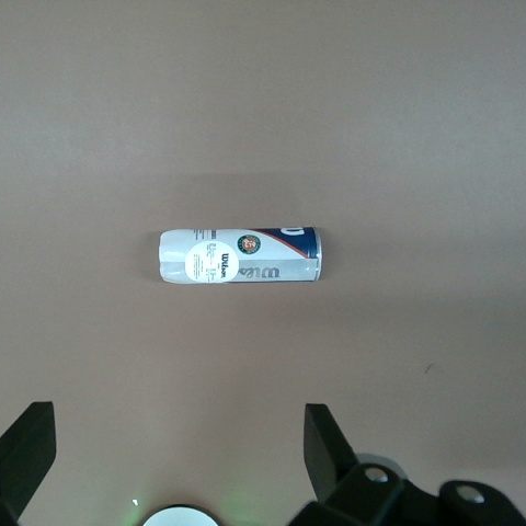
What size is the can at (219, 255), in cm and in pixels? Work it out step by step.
Real span ≈ 21.5 cm
Endpoints: (159, 257), (321, 254)
Span in pixels = √((321 − 159)² + (257 − 254)²) = 162 px
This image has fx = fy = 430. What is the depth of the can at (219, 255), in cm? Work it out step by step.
Depth = focal length × real span ÷ span in pixels = 430 × 21.5 ÷ 162 = 57.1 cm
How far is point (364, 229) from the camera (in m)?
0.618
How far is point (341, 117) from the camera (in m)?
0.588
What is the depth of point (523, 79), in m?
0.576
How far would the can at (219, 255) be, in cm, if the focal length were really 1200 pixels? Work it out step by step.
Depth = focal length × real span ÷ span in pixels = 1200 × 21.5 ÷ 162 = 159.3 cm
